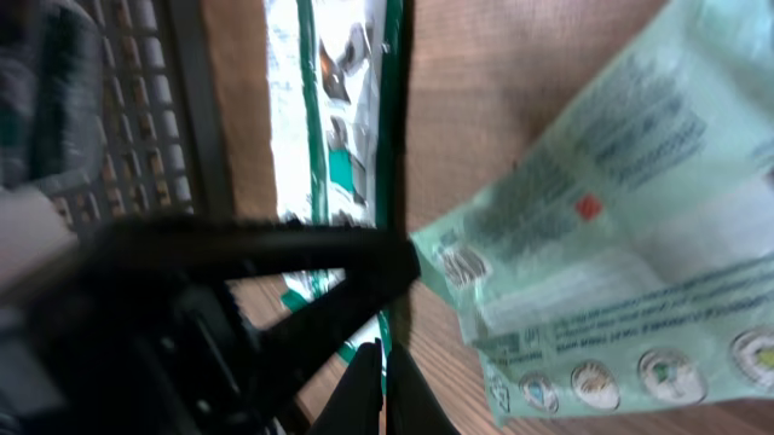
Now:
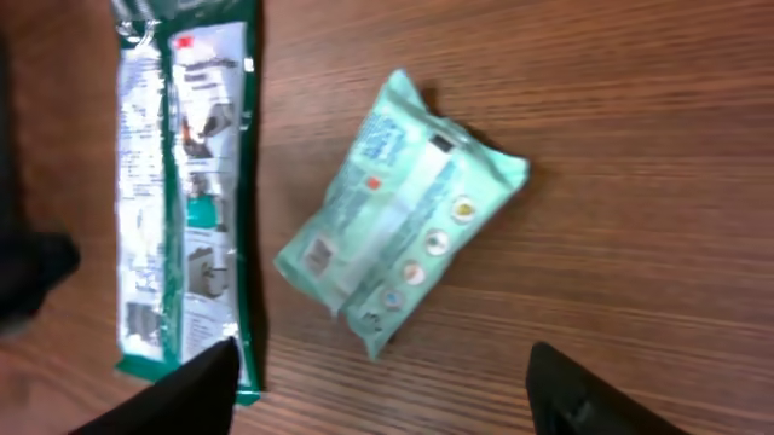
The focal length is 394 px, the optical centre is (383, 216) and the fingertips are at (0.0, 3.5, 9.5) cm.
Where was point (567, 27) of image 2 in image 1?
out of view
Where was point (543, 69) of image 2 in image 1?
out of view
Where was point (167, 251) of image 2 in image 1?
[313, 204]
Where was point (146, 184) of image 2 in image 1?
[293, 123]
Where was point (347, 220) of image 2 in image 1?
[519, 250]
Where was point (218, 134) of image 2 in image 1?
[356, 70]
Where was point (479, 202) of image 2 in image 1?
out of view
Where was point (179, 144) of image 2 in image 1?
[319, 80]
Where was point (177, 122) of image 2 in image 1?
[315, 50]
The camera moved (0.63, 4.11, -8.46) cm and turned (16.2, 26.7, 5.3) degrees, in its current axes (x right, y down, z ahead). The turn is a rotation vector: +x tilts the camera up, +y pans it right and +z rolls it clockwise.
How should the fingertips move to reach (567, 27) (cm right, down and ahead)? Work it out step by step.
Same point in image 1: out of view, so can't triangulate
Estimated depth ≈ 17.1 cm
Right of the camera = (x − centre x) × depth / focal length = (567 − 383) × 17.1 / 394 = 8.0 cm
Down from the camera = (y − centre y) × depth / focal length = (27 − 216) × 17.1 / 394 = -8.2 cm
Offset = (right, down, depth) − fingertips = (8.0, -8.2, 17.1) − (0.0, 3.5, 9.5) = (8.0, -11.7, 7.6) cm
Between the fingers? no
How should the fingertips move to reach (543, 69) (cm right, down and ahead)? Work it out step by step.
Same point in image 1: out of view, so can't triangulate
Estimated depth ≈ 17.6 cm
Right of the camera = (x − centre x) × depth / focal length = (543 − 383) × 17.6 / 394 = 7.1 cm
Down from the camera = (y − centre y) × depth / focal length = (69 − 216) × 17.6 / 394 = -6.6 cm
Offset = (right, down, depth) − fingertips = (7.1, -6.6, 17.6) − (0.0, 3.5, 9.5) = (7.1, -10.1, 8.1) cm
Between the fingers? no
